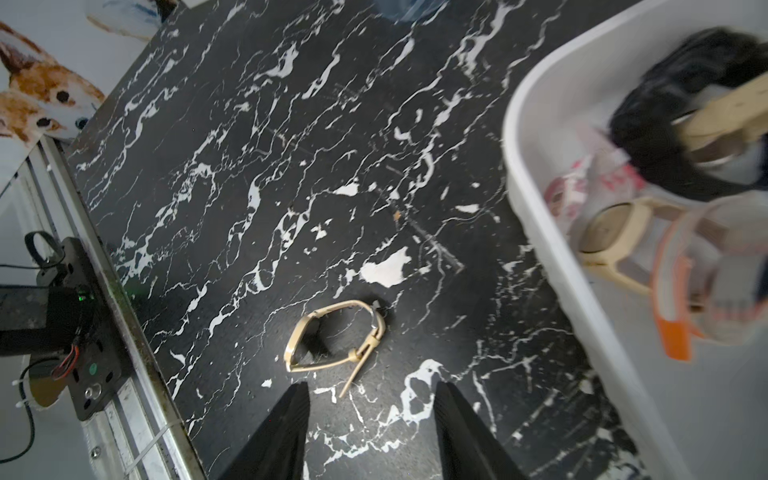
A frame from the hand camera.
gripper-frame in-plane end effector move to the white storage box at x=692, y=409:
17.0 centimeters to the right, 5.1 centimeters down
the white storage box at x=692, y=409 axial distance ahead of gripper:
3.0 centimeters
